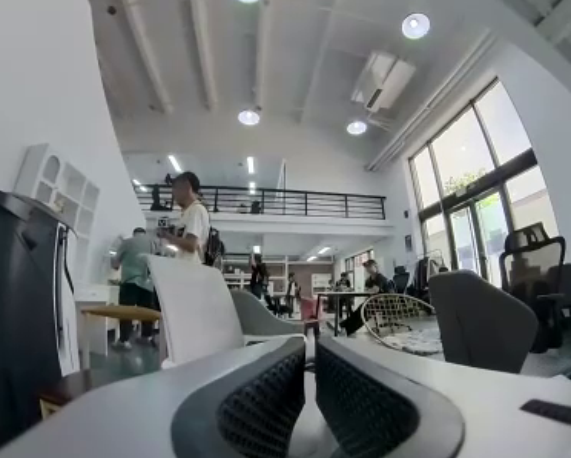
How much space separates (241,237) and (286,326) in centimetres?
526.0

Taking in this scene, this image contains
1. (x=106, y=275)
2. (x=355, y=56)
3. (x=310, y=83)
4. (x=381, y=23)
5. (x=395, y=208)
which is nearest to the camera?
(x=106, y=275)

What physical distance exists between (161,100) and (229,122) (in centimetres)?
189.9

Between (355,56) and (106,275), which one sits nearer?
(106,275)

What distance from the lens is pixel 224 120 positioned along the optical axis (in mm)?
5992

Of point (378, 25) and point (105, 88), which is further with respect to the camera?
point (105, 88)

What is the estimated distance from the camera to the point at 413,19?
2.634 meters

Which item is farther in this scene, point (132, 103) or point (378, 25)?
point (132, 103)

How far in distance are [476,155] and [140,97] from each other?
26.990 feet

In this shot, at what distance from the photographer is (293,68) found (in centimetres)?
483.7

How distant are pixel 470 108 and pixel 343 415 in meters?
5.837

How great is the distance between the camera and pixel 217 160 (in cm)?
609.0

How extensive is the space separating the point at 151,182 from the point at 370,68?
6.244 metres

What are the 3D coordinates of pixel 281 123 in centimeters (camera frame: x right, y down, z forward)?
(-13.8, -294.9, 617.5)

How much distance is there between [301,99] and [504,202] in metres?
5.202

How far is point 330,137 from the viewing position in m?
6.345

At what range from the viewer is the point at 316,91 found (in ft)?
17.494

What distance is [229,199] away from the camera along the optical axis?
6104 millimetres

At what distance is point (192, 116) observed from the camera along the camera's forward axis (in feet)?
19.380

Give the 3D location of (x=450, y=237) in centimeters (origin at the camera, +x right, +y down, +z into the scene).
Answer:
(361.5, 20.2, 439.4)

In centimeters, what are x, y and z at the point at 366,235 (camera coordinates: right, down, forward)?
(222.6, 19.9, 618.8)

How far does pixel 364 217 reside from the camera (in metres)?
6.256

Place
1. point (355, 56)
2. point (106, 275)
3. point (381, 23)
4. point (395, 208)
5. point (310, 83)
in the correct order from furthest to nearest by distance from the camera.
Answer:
1. point (395, 208)
2. point (310, 83)
3. point (355, 56)
4. point (381, 23)
5. point (106, 275)
